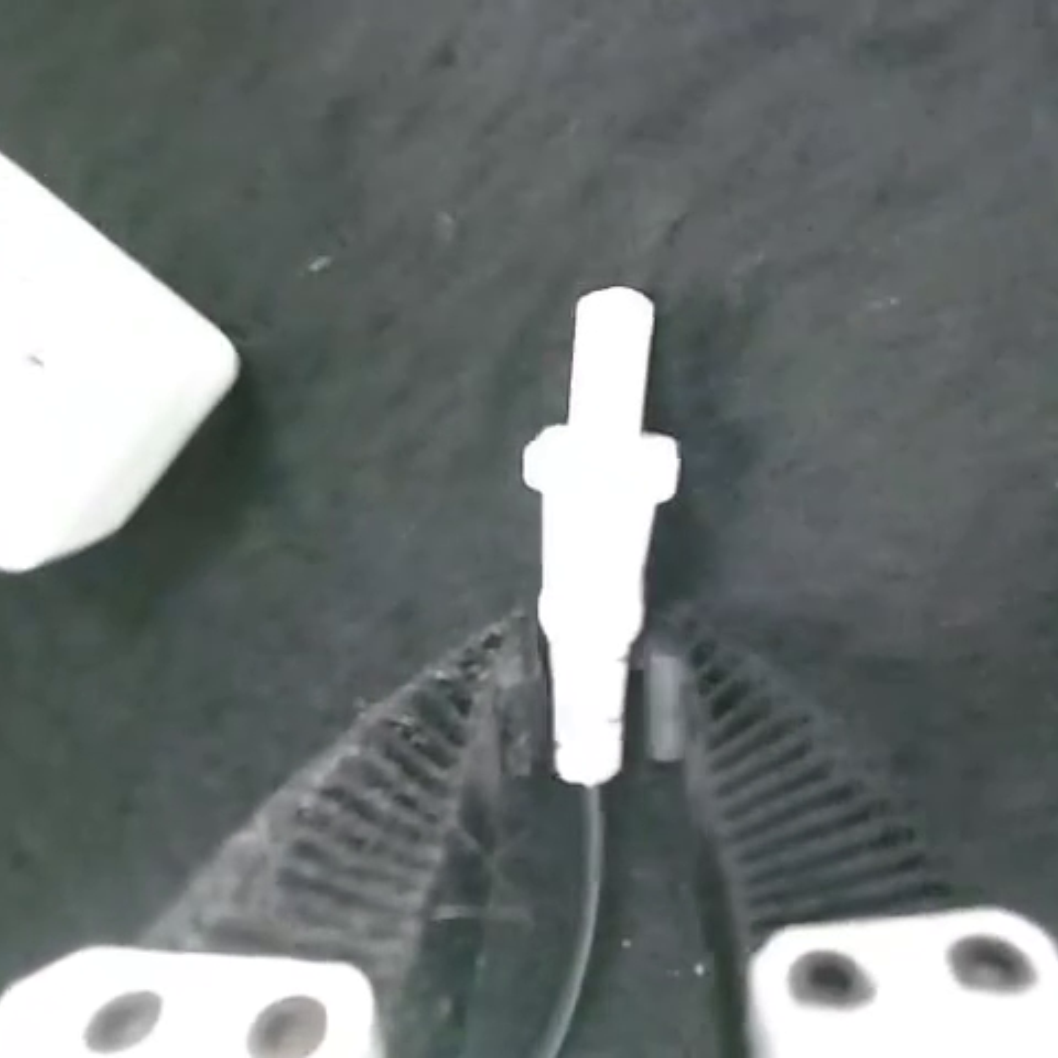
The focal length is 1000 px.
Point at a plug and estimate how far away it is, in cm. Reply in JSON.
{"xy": [594, 532], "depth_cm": 10.5}
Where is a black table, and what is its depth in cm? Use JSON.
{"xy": [1041, 265], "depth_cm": 11.1}
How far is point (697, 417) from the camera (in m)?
0.115
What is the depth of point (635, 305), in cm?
10.6
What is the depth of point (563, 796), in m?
0.123
